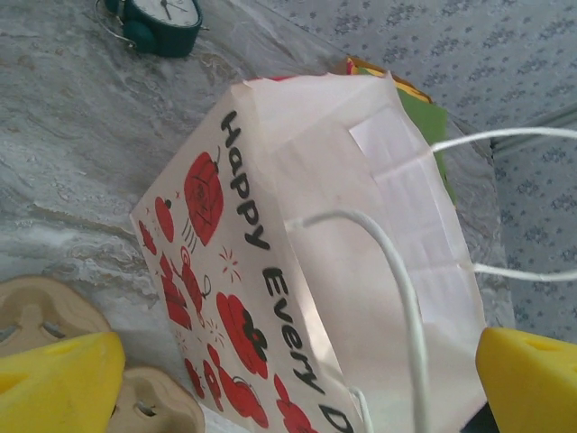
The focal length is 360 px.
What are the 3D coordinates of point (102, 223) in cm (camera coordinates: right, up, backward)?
(-19.1, -0.6, -35.3)

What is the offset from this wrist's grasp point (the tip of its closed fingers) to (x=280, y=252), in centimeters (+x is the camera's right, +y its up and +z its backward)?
(-0.7, 2.0, -6.3)

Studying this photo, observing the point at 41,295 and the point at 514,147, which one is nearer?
the point at 41,295

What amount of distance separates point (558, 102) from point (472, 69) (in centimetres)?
24.3

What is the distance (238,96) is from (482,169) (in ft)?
2.584

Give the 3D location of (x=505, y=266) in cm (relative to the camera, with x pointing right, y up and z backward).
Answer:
(45.5, -10.6, -75.2)

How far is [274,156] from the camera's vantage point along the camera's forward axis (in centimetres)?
32.8

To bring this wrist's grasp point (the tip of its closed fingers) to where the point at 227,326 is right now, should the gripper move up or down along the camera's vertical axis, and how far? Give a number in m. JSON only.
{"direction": "down", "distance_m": 0.035}

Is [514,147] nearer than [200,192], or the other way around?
[200,192]

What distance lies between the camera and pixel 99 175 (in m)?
0.362

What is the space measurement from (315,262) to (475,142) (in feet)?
2.216

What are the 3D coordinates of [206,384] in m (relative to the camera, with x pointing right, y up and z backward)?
(-0.081, -0.157, -0.328)

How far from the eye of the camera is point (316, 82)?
0.199 m

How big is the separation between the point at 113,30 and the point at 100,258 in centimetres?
26.6

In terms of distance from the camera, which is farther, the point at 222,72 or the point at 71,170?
the point at 222,72

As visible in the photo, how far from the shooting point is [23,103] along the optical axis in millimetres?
340

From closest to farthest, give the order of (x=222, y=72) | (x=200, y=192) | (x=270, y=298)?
(x=270, y=298) → (x=200, y=192) → (x=222, y=72)

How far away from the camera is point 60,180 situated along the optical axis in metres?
0.342

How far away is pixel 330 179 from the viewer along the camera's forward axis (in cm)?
29.2

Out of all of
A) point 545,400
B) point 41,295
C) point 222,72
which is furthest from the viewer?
point 222,72

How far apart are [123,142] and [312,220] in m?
0.230

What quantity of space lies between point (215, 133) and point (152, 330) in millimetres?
255

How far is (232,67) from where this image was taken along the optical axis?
488 mm

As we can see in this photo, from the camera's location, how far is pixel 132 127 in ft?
1.288

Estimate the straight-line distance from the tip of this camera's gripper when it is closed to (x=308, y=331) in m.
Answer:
0.062

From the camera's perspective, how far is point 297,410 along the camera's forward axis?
7.53 inches

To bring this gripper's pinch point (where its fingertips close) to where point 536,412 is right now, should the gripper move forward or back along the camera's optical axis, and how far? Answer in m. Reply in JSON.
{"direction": "back", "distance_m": 0.021}
